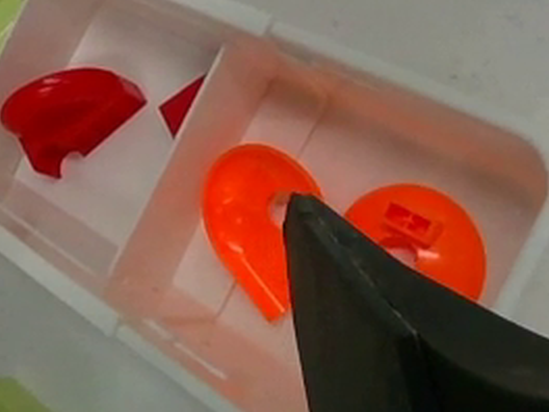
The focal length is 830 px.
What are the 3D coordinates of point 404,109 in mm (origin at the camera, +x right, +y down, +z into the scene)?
(35, -27, 231)

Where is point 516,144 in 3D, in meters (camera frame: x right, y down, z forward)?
(0.056, -0.015, 0.200)

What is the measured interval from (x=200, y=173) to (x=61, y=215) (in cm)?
7.1

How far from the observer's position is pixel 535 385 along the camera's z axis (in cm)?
6.9

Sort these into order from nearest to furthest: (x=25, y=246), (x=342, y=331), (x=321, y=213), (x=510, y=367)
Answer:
(x=510, y=367)
(x=342, y=331)
(x=321, y=213)
(x=25, y=246)

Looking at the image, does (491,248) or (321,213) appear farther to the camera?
(491,248)

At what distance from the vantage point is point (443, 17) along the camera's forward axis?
0.27 metres

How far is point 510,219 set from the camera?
0.822ft

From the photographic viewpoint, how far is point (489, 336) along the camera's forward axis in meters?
0.09

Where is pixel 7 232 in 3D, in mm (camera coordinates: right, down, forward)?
(-82, 8, 248)

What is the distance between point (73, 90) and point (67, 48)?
42 mm

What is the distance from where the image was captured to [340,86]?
245mm

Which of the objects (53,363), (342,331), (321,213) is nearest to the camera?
(342,331)

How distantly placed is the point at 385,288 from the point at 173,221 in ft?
0.58

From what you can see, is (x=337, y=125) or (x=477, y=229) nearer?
(x=477, y=229)

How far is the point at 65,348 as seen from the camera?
30.7 cm

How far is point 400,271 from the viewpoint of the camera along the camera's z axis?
0.357ft

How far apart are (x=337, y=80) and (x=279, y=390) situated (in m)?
0.09

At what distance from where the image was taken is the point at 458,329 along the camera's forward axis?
0.294 feet

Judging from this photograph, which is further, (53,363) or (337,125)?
(53,363)

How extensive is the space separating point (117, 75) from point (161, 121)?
29 mm

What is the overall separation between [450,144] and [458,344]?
0.16 metres

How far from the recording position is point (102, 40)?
0.32 meters
